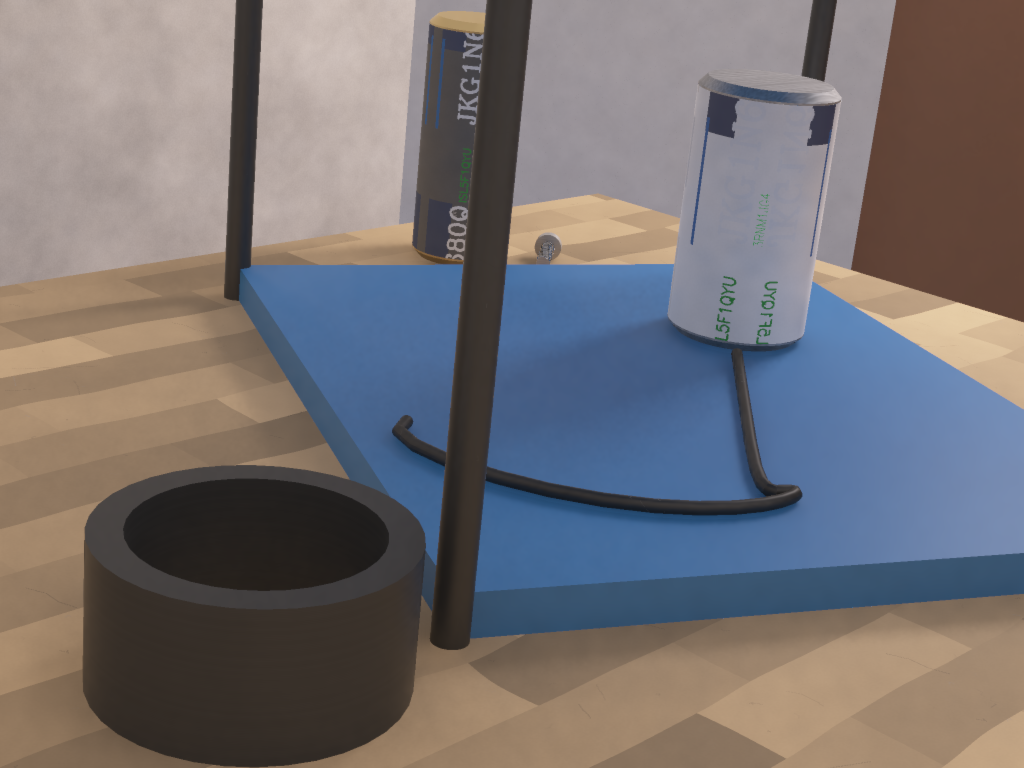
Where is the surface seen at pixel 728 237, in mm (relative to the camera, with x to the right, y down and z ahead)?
(99, -67, 783)

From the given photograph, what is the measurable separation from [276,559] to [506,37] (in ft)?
0.590

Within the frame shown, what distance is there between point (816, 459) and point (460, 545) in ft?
0.675

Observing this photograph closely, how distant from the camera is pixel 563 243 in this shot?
1.022 metres

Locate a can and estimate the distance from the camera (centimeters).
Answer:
[752, 208], 77.6 centimeters

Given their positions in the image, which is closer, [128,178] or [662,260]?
[662,260]

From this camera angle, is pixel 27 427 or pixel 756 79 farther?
pixel 756 79

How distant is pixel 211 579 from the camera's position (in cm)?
53.7

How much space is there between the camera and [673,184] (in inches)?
140.37

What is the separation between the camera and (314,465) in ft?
2.189

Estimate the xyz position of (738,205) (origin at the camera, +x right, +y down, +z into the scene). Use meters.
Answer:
(0.103, -0.081, 0.777)

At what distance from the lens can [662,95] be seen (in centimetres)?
351.3

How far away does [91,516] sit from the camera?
0.493m

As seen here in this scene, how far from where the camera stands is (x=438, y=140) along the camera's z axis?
36.63 inches

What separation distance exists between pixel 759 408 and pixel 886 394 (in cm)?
7.0

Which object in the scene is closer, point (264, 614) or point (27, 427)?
point (264, 614)

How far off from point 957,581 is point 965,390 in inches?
7.56

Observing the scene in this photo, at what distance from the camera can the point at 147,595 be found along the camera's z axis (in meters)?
0.454
